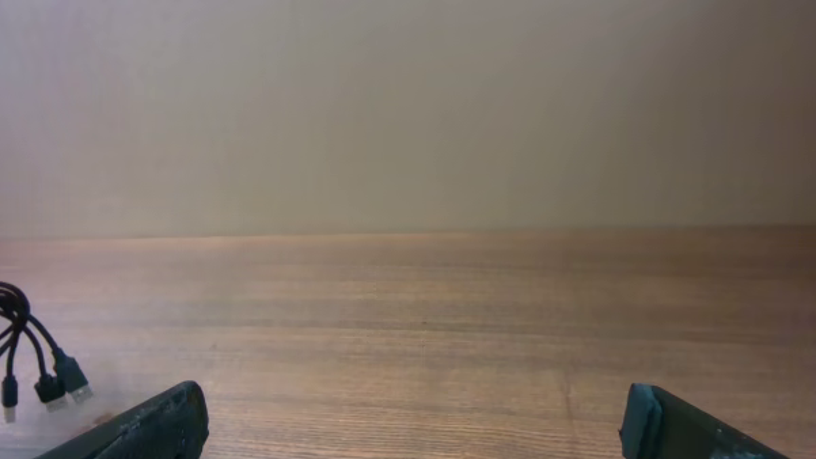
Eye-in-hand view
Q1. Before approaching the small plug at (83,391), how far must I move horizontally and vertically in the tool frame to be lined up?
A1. Left: 294 mm, then down: 202 mm.

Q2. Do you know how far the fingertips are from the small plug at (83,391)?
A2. 417 mm.

